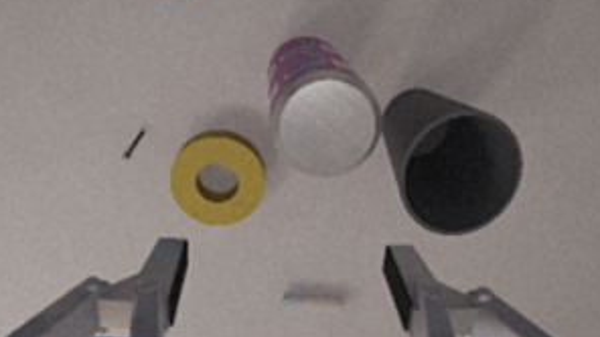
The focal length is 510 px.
### What's nearer the camera in this picture, the can at <321, 108> or the cup at <451, 161>?
The can

### From the point at <242, 63>, how far is the point at <576, 7>? [cm]
26.7 cm

### Can you tell how far the point at <329, 84> is from the camera? [cm]
22.8 cm

### What's the depth of the point at <193, 327> in this frame? [cm]
43.8 cm

### Looking at this photo, what's the depth of the point at <179, 145>? [cm]
37.4 cm

